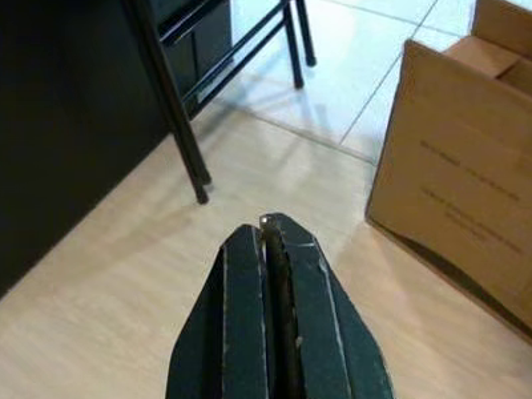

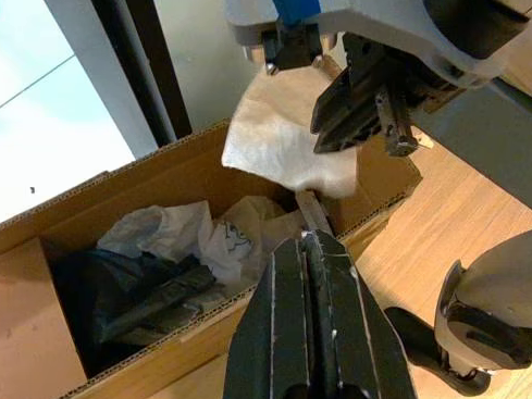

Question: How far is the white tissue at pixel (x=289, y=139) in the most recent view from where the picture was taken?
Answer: 31.9 cm.

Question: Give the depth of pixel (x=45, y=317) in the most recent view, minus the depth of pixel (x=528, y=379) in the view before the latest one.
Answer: -41.7 cm.

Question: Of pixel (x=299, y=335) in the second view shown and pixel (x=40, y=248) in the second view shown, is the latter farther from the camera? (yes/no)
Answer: Yes.

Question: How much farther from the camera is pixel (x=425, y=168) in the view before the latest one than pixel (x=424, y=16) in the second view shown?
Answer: 62.7 cm.

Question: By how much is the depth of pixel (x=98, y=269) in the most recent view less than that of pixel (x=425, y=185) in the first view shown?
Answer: 31.1 cm.

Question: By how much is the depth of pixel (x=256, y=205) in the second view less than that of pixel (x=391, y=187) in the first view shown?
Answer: 24.3 cm.

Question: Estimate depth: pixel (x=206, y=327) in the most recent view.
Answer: 36.9 cm.

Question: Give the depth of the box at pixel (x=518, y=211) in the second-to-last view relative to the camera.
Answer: 74.3 cm.

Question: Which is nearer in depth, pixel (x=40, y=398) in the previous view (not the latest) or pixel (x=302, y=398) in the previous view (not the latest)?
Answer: Pixel (x=302, y=398) in the previous view (not the latest).

